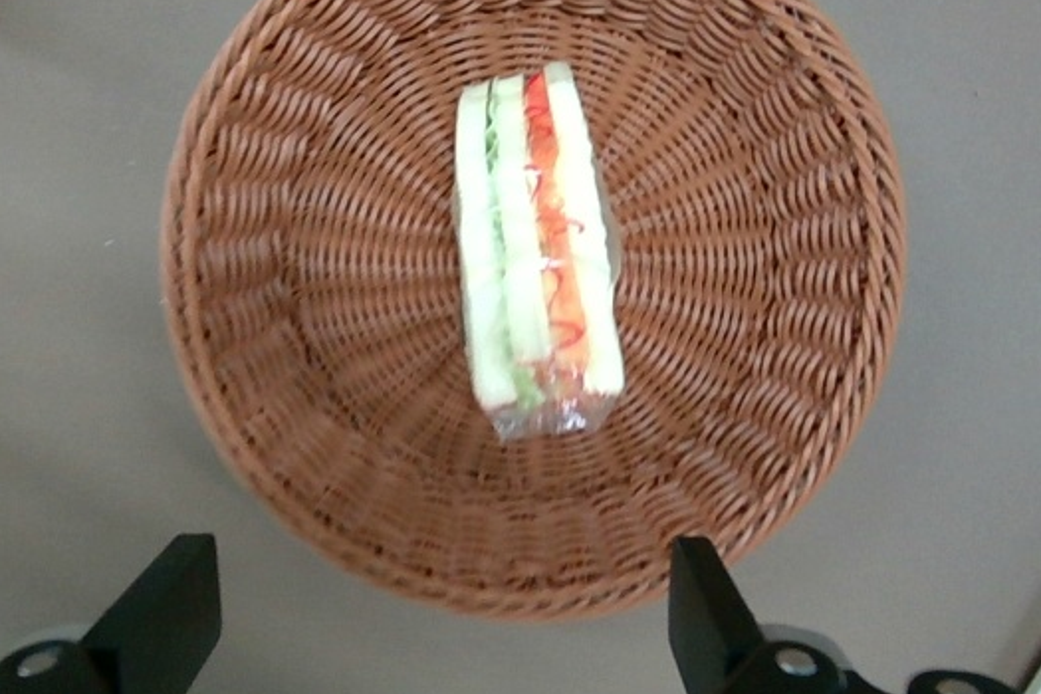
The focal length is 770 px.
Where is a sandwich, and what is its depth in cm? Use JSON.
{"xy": [540, 256], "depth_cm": 26.2}
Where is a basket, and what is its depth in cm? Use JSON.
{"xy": [264, 371], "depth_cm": 32.9}
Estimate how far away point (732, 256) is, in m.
0.341
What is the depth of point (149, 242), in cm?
35.5
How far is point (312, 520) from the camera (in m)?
0.306
